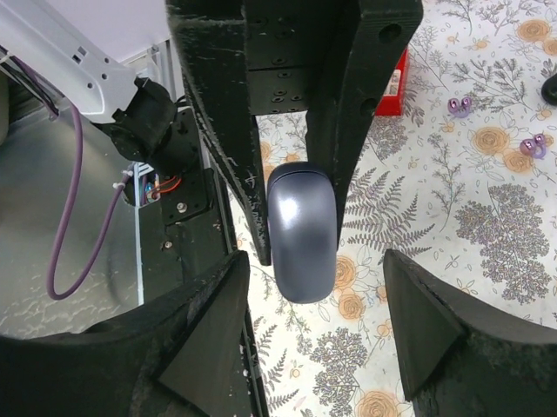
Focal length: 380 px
The picture puts point 394,288 at a depth of 0.125 meters.
Comparing how far point 474,387 and point 136,115 are from the camera, the nearer is point 474,387.
Point 354,136 is at a depth of 0.155 meters.
